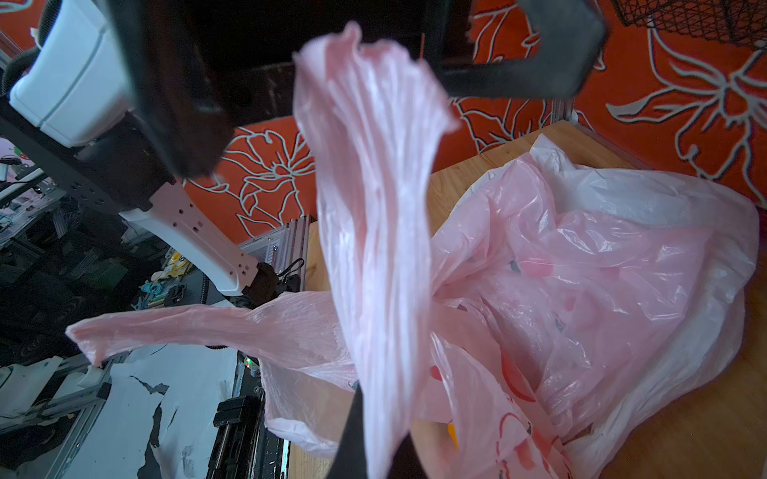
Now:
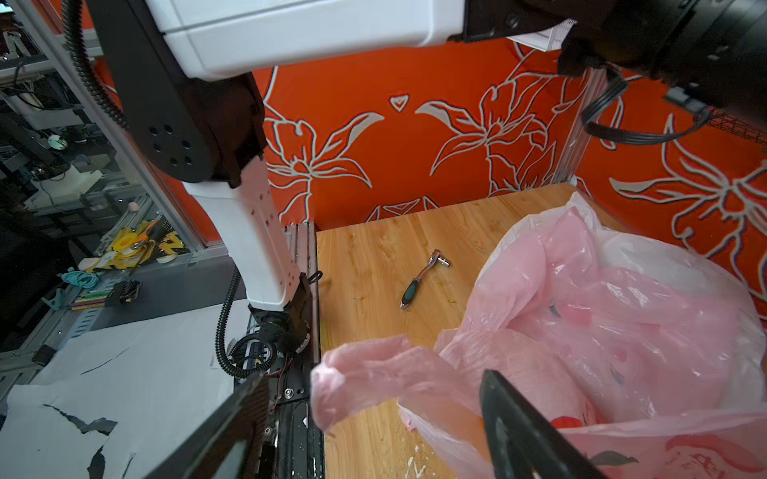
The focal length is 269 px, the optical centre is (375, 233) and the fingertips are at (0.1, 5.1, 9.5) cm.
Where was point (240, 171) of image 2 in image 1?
[148, 197]
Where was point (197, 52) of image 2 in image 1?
[58, 132]
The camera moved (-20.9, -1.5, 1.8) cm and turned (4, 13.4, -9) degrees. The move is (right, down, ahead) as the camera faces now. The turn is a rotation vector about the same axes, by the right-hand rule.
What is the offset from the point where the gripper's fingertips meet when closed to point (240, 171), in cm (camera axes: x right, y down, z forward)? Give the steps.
Match in image 1: (148, 197)
Lens distortion: small
Without the rotation = (148, 197) rotated by (-4, -13.4, 9) degrees = (26, 159)
Shift in x = 26 − 240 = -214 px
Pixels from centre = 26 − 375 = -349 px
Depth = (focal length × move right − pixels from centre × move ahead) / shift = (269 × (-20.9) − (-349) × 1.8) / (-214) = (-5622.1 − (-628.2)) / (-214) = -4993.9 / (-214) = 23.3 cm
Right of the camera ≈ -11.7 cm
Down from the camera ≈ -5.1 cm
From the fingertips = (right, down, depth) − fingertips = (-11.7, -5.1, 23.3) − (0.1, 5.1, 9.5) = (-11.8, -10.2, 13.8) cm
Between the fingers? no
